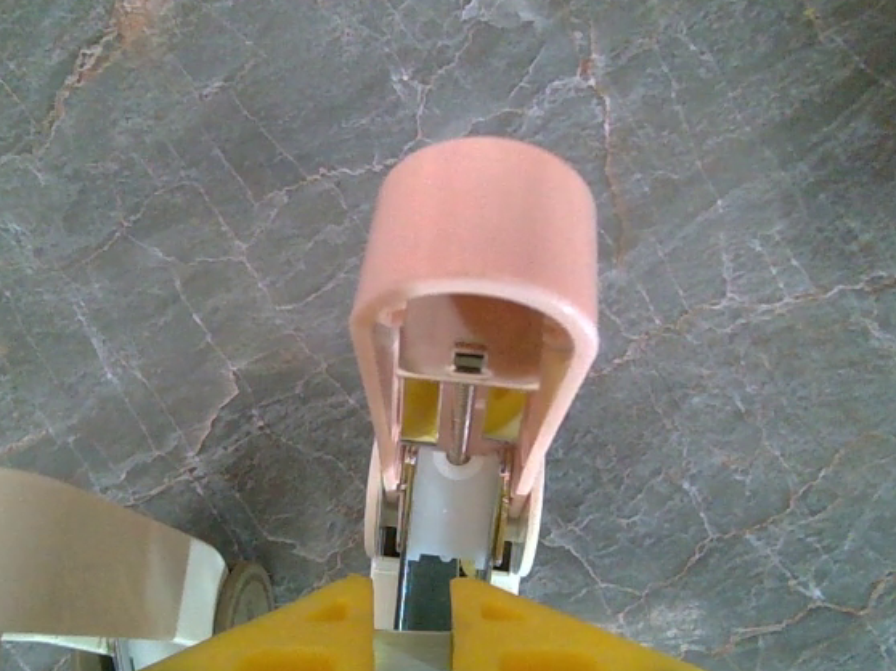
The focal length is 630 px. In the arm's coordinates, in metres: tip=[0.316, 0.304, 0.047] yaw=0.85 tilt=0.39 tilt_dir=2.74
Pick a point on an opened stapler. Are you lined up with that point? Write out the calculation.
Opened stapler: pixel (476, 206)
Going straight down, the gripper lands at: (426, 589)
Error right in the image: about 0.010 m
Error up in the image: about 0.053 m
Image right, in the arm's axes = (cos(yaw), sin(yaw)) = (cos(0.85), sin(0.85)) = (0.660, 0.751)
Image up, in the arm's axes = (-sin(yaw), cos(yaw)) = (-0.751, 0.660)
Move = error right * image right + error up * image up = 0.010 * (0.660, 0.751) + 0.053 * (-0.751, 0.660) = (-0.033, 0.042) m
New position = tip + move = (0.316, 0.304) + (-0.033, 0.042) = (0.283, 0.346) m
Distance to move = sqrt((-0.033)^2 + 0.042^2) = 0.053 m
Lined up (within 0.02 m)? 0.053 >= 0.02, so no
